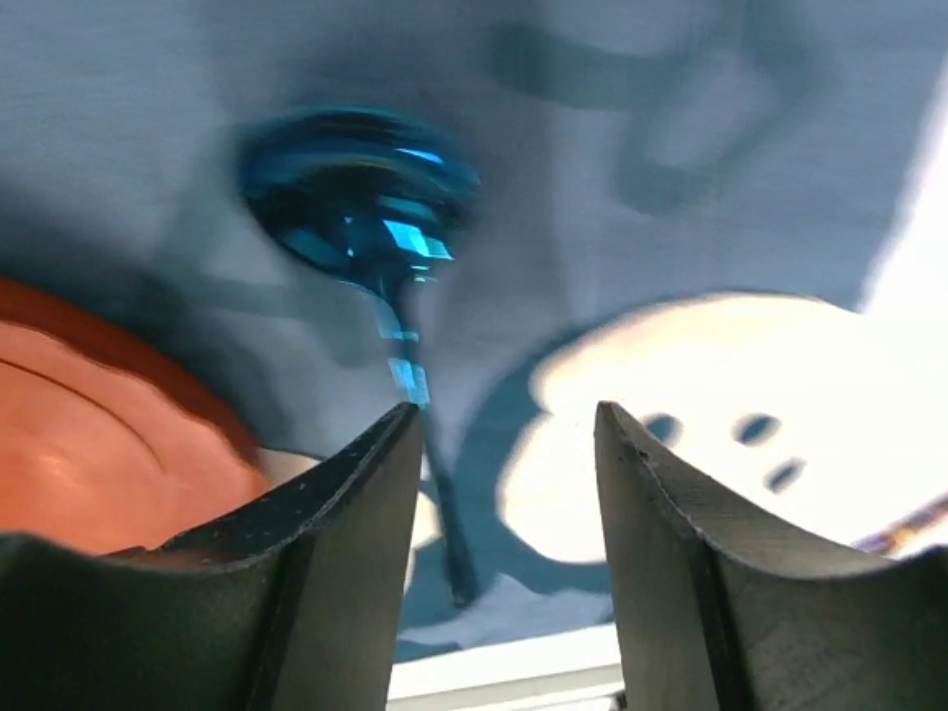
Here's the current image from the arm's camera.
Am I, at my fingertips, closer than 10 centimeters to the blue spoon at (362, 190)?
yes
